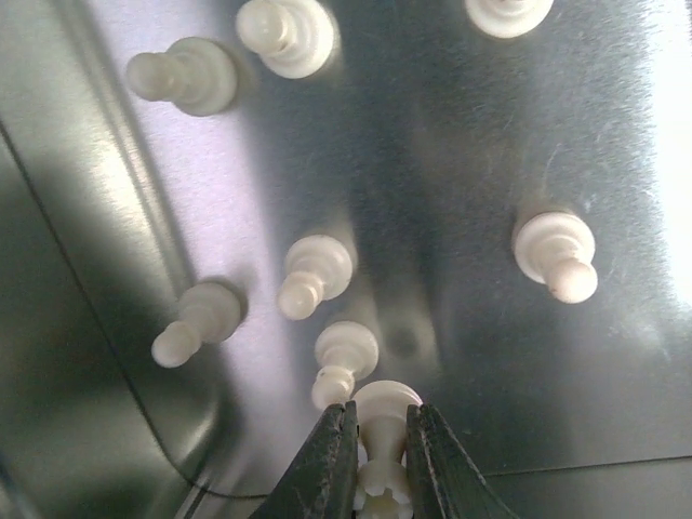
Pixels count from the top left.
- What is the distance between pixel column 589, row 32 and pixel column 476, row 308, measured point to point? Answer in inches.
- 2.4 inches
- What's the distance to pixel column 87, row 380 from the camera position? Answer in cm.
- 12.6 centimetres
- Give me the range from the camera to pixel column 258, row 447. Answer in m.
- 0.138 metres
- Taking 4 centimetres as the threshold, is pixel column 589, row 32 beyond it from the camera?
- yes
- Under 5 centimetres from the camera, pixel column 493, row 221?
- no
